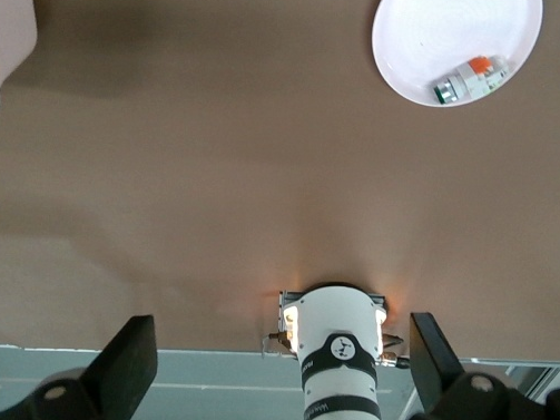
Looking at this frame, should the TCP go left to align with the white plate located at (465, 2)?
Nope.
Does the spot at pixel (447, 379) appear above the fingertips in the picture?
Nope.
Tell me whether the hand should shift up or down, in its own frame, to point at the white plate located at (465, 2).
up
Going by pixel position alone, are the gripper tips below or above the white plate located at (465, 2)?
Below.
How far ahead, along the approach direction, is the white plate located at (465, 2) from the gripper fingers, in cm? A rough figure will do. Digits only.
33
